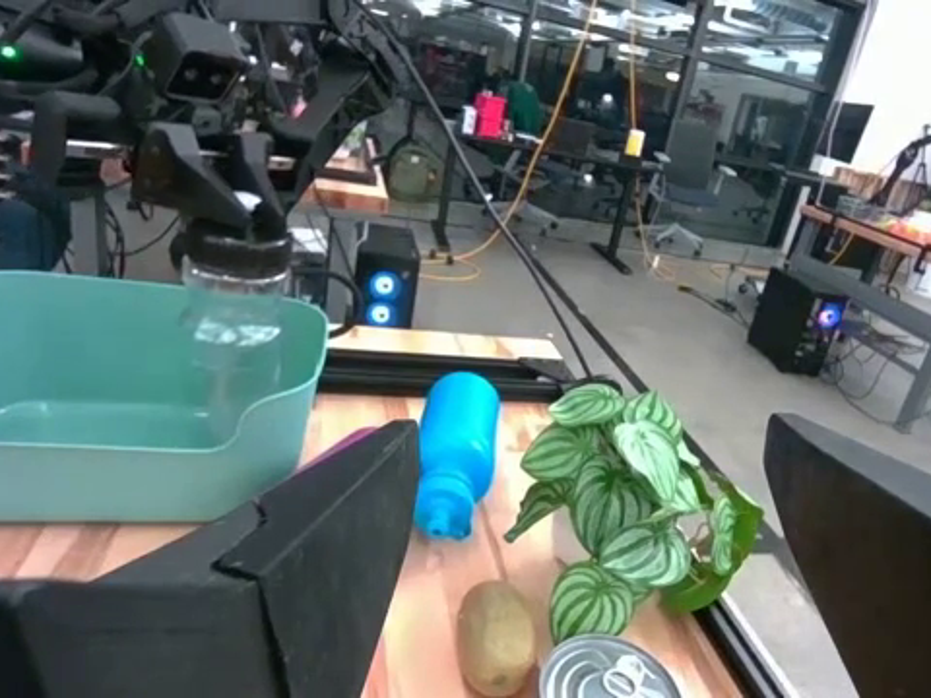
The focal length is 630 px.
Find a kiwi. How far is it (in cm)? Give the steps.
Location: (497, 646)
Edges: (458, 639), (534, 639)
Apparent size = 534 - 458 = 76 px
True size: about 4.7 cm
Depth = focal length * true size / apparent size = 630 * 4.7 / 76 = 39.0 cm
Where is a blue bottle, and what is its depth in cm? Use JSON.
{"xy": [462, 400], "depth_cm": 57.4}
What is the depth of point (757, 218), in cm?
528.5
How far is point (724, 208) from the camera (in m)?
5.203
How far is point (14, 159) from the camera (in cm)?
143.4
